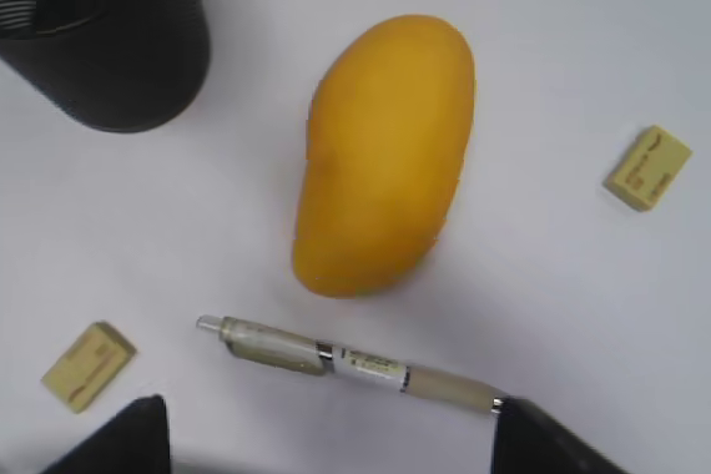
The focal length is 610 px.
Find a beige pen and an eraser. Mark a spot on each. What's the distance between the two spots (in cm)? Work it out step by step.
Beige pen: pixel (347, 362), depth ~ 26.0 cm
Eraser: pixel (89, 364), depth ~ 25.3 cm
Difference across the image ~ 10.6 cm
Depth difference = 26.0 - 25.3 = 0.7 cm
Straight-line distance = sqrt(difference across the image**2 + depth difference**2) = sqrt(10.6**2 + 0.7**2) = 10.6 cm
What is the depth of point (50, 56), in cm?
19.1
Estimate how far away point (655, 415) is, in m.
0.271
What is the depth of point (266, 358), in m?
0.259
